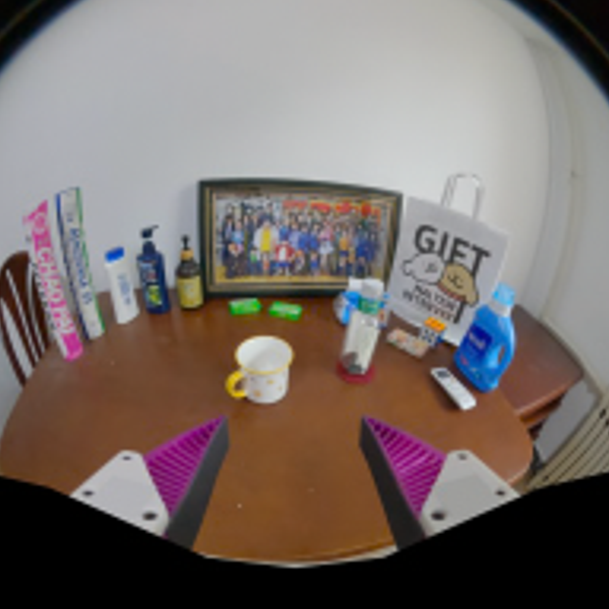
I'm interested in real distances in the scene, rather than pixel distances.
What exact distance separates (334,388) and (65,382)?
1.970 ft

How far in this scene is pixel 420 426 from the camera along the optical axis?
0.453 meters

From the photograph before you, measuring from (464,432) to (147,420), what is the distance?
59.8 centimetres

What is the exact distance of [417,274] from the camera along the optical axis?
712mm

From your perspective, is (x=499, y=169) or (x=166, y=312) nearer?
(x=166, y=312)

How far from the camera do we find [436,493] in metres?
0.068

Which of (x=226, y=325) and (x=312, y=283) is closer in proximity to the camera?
(x=226, y=325)

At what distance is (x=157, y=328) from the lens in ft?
2.078

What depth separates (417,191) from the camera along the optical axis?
2.722 ft

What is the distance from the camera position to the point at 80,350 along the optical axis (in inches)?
19.75

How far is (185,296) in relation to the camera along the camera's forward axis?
2.265ft

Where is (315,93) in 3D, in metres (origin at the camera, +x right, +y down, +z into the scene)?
(0.037, -0.612, 0.625)

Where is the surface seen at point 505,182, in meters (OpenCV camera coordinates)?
(0.862, -0.531, 0.848)

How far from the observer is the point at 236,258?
766mm

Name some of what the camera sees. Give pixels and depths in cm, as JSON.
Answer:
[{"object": "framed group photograph", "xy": [299, 236], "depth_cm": 77.9}, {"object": "white ceramic mug", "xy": [261, 369], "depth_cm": 42.7}, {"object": "round brown wooden tabletop", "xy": [258, 439], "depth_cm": 40.9}, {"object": "blue label", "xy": [486, 347], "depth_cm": 52.1}]

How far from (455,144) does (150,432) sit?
118.6cm

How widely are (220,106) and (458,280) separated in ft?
2.603

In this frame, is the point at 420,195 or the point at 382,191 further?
the point at 420,195
